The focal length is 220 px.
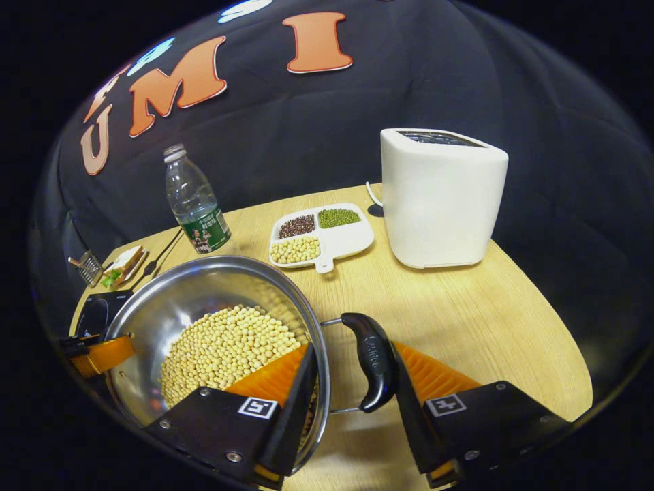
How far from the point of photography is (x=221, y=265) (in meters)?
0.20

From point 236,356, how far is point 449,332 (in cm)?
20.3

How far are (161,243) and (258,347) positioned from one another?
1.609 ft

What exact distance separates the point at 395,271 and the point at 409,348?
14.1 cm

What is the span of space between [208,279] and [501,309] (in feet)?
1.05

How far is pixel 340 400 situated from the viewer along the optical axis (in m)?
0.13

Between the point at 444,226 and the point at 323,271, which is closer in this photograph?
the point at 444,226

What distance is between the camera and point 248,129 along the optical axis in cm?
45.7

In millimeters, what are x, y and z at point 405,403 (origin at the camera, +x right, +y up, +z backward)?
(36, -88, -75)

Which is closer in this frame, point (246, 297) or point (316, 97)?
point (246, 297)

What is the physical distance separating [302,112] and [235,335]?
0.54 metres

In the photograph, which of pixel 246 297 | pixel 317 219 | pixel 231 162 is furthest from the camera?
pixel 231 162

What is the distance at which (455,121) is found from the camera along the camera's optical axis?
440 mm

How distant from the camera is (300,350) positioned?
5.07 inches

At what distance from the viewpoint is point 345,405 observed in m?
0.13

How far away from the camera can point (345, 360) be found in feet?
0.55

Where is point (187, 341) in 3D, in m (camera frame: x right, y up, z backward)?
(-0.165, -0.122, -0.188)

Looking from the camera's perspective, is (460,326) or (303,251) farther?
(303,251)

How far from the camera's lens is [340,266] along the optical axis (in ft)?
0.90

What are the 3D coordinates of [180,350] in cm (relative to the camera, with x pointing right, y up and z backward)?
(-17.3, -13.2, -17.9)

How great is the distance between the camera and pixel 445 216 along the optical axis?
187mm

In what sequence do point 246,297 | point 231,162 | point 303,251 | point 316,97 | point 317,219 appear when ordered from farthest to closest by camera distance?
point 231,162 > point 316,97 > point 317,219 > point 303,251 > point 246,297

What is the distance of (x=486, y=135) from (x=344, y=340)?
0.72 meters
